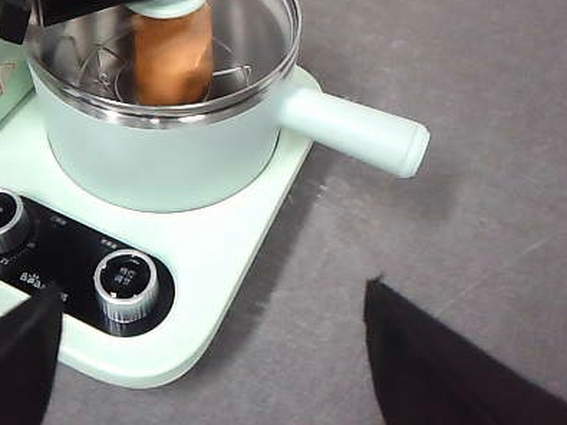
Hey, how wide's the knob at (125, 280) (mm)? Answer in a sentence. -> I'd put it at 31 millimetres.
How far into the scene is the knob at (125, 280), counting from the camera (mm)? Tell me briefly. -> Maybe 336 millimetres.
